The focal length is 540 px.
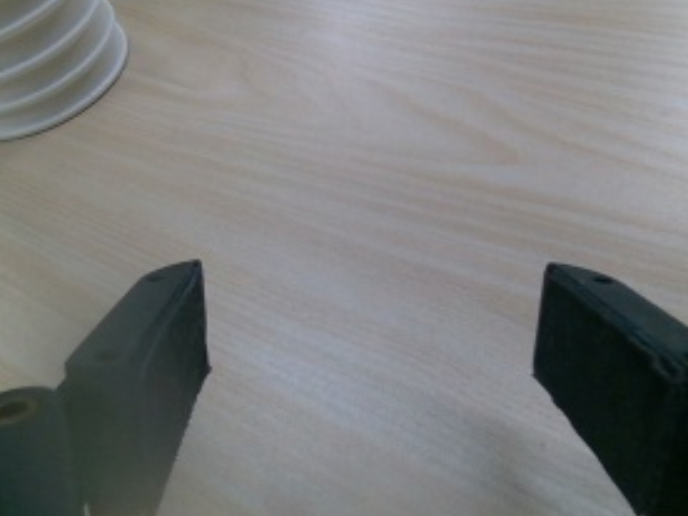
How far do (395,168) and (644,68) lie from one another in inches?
3.91

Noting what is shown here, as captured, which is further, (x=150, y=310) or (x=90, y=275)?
(x=90, y=275)

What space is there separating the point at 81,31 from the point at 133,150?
0.169ft

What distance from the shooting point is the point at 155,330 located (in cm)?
7.5

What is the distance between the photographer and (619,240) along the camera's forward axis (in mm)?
159

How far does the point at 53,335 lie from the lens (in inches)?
6.28

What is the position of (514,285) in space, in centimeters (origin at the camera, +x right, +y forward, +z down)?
(4.8, 15.4, 0.8)

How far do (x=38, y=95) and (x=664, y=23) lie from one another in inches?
9.50

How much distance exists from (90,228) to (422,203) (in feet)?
0.368

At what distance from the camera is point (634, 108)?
0.615 feet

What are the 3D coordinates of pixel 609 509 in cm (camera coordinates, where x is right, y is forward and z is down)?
(5.8, 12.0, 5.5)

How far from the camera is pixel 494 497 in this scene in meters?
0.123

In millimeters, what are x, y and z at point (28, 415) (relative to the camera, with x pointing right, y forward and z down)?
(-37, 62, 18)

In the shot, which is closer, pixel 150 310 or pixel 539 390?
pixel 150 310

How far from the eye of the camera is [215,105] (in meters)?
0.212

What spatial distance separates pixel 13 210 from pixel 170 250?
0.224ft

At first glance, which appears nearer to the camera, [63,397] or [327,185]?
[63,397]

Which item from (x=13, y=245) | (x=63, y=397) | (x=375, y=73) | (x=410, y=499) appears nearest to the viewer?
(x=63, y=397)

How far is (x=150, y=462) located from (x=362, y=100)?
16.2 centimetres

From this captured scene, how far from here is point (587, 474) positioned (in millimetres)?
124

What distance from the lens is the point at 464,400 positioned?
137 millimetres

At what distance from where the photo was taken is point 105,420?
6.6 centimetres

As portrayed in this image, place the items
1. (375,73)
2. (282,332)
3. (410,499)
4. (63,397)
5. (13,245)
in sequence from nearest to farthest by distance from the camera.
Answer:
(63,397) → (410,499) → (282,332) → (13,245) → (375,73)
